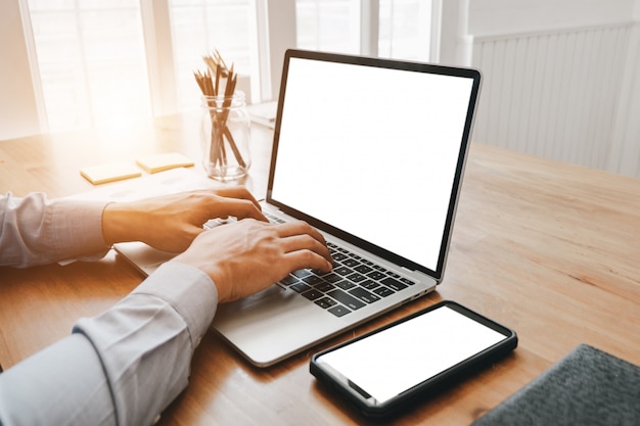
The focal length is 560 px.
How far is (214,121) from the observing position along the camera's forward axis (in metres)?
1.18

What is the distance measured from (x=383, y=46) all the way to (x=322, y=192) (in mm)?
1989

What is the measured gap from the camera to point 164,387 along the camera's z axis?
52cm

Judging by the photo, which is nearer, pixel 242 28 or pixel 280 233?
pixel 280 233

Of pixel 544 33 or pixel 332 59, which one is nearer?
pixel 332 59

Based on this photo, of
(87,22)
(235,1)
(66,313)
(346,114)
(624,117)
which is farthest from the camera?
(624,117)

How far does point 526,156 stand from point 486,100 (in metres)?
1.67

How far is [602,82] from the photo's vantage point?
3348 millimetres

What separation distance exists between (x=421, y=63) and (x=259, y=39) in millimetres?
1706

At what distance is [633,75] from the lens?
3406 mm

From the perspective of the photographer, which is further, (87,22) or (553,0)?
(553,0)

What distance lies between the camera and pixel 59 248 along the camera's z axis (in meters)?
0.82

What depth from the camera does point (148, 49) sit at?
202 centimetres

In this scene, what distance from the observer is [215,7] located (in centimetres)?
214

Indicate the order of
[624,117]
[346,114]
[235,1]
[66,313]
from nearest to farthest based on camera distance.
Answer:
[66,313], [346,114], [235,1], [624,117]

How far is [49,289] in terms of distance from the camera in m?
0.76

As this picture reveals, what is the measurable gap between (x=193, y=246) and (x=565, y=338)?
45cm

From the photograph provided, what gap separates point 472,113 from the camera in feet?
2.17

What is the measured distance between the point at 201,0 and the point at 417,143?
1.65m

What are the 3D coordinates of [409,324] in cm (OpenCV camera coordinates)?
(10, 12, 62)

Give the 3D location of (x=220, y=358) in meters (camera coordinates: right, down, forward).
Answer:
(-0.11, 0.16, 0.61)

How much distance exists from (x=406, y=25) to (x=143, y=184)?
1965 millimetres

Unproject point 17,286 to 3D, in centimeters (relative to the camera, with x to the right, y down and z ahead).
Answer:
(-42, 10, 77)
